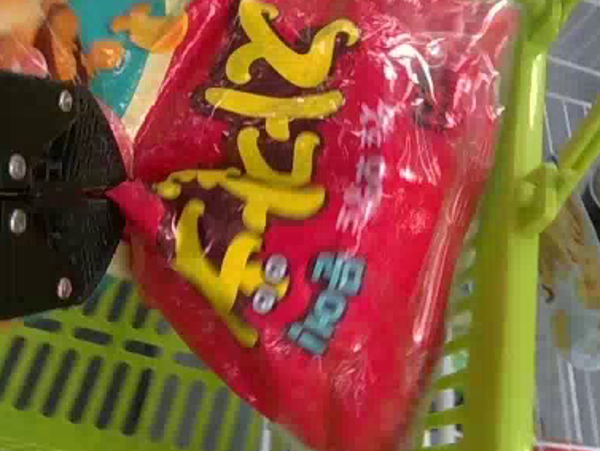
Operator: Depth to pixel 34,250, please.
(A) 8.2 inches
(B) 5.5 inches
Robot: (B) 5.5 inches
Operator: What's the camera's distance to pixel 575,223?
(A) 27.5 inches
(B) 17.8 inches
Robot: (B) 17.8 inches
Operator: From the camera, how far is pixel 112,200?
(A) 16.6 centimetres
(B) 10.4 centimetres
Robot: (A) 16.6 centimetres
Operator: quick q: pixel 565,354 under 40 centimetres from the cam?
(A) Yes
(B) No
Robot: (B) No
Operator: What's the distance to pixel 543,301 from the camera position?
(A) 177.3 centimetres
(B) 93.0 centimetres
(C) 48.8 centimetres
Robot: (C) 48.8 centimetres
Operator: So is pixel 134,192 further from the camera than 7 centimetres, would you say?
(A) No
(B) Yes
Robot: (B) Yes
